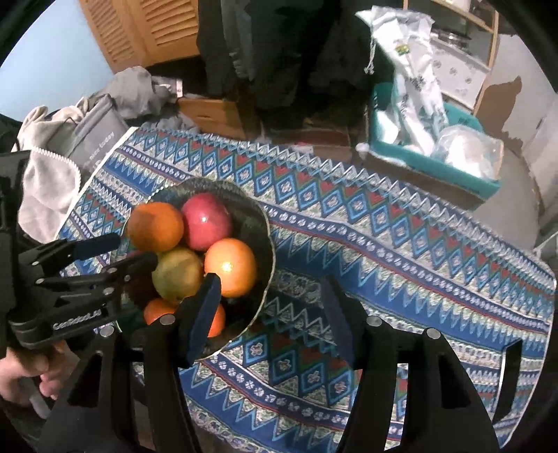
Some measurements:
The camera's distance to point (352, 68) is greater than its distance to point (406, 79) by 0.08 meters.
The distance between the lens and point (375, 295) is 0.22 meters.
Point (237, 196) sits 0.27 meters from the camera.
